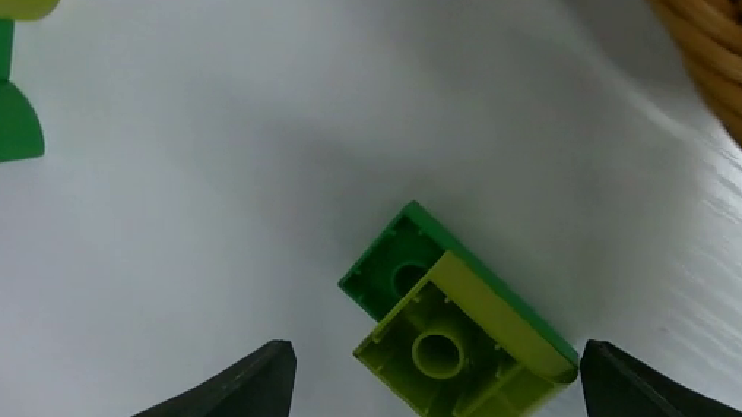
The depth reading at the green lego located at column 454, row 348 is 15.0 centimeters.
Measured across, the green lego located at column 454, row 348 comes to 4.3 centimeters.
